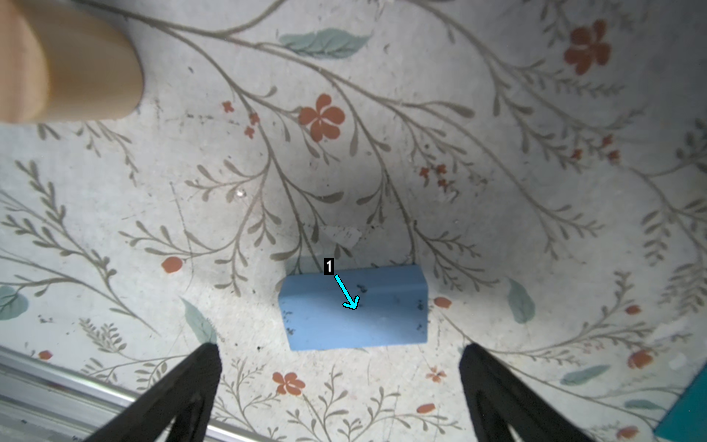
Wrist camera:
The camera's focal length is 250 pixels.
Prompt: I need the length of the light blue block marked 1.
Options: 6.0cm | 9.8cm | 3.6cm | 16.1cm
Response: 6.0cm

